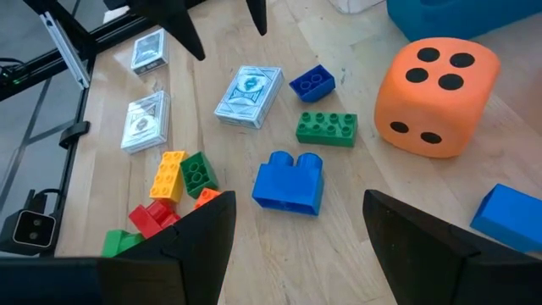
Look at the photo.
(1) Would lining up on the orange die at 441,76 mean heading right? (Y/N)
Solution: Y
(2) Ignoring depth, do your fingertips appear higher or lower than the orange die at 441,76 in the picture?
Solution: In the picture, the fingertips appear lower than the orange die at 441,76.
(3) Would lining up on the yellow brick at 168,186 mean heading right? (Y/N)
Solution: N
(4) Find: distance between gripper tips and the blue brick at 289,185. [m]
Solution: 0.156 m in a straight line.
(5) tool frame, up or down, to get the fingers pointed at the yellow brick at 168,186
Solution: It's down.
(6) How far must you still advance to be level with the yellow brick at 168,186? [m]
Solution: The yellow brick at 168,186 is 0.196 m ahead.
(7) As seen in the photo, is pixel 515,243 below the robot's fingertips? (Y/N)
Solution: Y.
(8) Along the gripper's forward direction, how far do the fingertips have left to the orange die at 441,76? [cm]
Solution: 13.0 cm ahead.
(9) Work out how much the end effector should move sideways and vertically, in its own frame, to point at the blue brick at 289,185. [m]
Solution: Shift 0.005 m to the right and 0.066 m down.
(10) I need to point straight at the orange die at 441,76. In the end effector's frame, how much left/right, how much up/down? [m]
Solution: To center the orange die at 441,76 on the tool axis, the gripper moves 0.125 m to the right and 0.038 m up.
